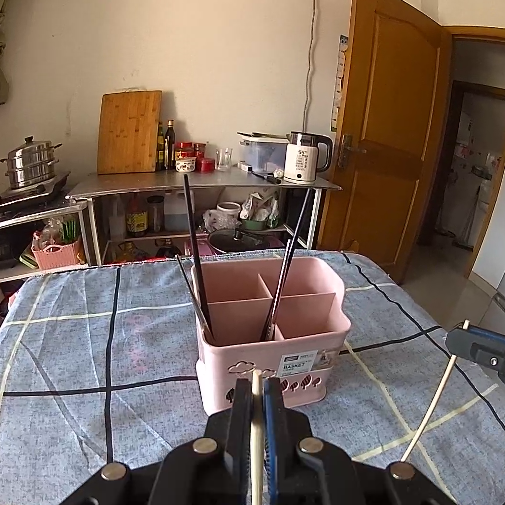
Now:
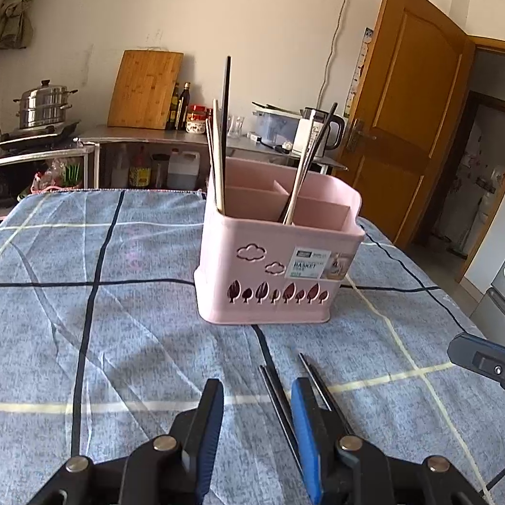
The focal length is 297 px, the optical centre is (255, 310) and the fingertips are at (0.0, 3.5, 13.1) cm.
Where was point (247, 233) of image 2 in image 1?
[234, 355]
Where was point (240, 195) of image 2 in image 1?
[224, 309]
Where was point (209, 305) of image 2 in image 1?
[212, 408]
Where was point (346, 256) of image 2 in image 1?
[334, 349]
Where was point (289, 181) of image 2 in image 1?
[274, 274]
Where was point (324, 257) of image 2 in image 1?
[311, 356]
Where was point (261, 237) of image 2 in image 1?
[248, 355]
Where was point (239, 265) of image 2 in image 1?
[232, 378]
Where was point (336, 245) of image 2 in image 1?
[322, 344]
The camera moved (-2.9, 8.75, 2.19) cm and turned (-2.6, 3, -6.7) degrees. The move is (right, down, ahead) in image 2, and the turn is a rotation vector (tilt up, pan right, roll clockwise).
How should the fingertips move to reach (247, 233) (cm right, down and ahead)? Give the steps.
Match in image 1: (234, 355)
Lens distortion: small
Corrected for the turn = (234, 355) rotated by (2.6, -3, 6.7) degrees = (214, 338)
Shift in y = 338 - 233 = 105 px
Pixels from centre = 338 - 310 = 28 px
Depth = (focal length * move down - pixels from centre * move ahead) / shift = (297 * 8.75 - 28 * 2.19) / 105 = (2598.75 - 61.32) / 105 = 2537.43 / 105 = 24.2 cm
Right of the camera = (x - centre x) * depth / focal length = (247 - 255) * 24.2 / 297 = -0.7 cm
Down from the camera = (y - centre y) * depth / focal length = (233 - 310) * 24.2 / 297 = -6.3 cm
From the fingertips = (right, down, depth) - fingertips = (-0.7, -6.3, 24.2) - (0.0, 3.5, 13.1) = (-0.7, -9.8, 11.1) cm
Between the fingers? no
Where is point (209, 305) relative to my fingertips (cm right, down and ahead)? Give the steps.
Match in image 1: (212, 408)
Lens distortion: small
Corrected for the turn = (212, 408) rotated by (2.6, -3, 6.7) degrees = (186, 388)
Shift in y = 388 - 305 = 83 px
Pixels from centre = 388 - 310 = 78 px
Depth = (focal length * move down - pixels from centre * move ahead) / shift = (297 * 8.75 - 78 * 2.19) / 83 = (2598.75 - 170.82) / 83 = 2427.93 / 83 = 29.3 cm
Right of the camera = (x - centre x) * depth / focal length = (209 - 255) * 29.3 / 297 = -4.5 cm
Down from the camera = (y - centre y) * depth / focal length = (305 - 310) * 29.3 / 297 = -0.5 cm
From the fingertips = (right, down, depth) - fingertips = (-4.5, -0.5, 29.3) - (0.0, 3.5, 13.1) = (-4.5, -4.0, 16.2) cm
Between the fingers? no
